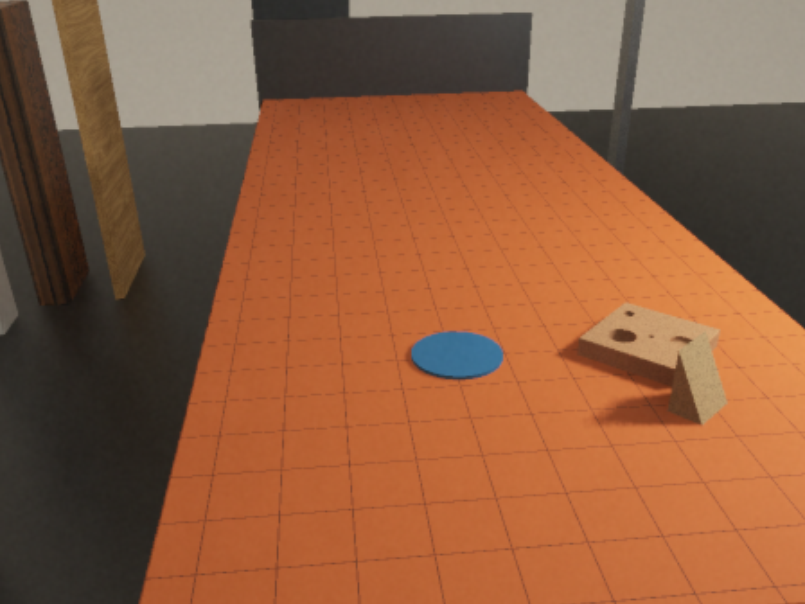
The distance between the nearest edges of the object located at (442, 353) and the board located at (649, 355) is 7.5 centimeters.
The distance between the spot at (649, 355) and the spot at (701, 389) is 7.5 centimeters.
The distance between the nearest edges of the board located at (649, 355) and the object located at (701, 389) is 1.3 centimeters.
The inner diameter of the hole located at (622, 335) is 2.9 centimeters.
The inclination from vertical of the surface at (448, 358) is 90 deg.
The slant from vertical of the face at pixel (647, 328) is 90 deg.
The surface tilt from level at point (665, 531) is 0 deg.
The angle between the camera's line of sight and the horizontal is 26 deg.
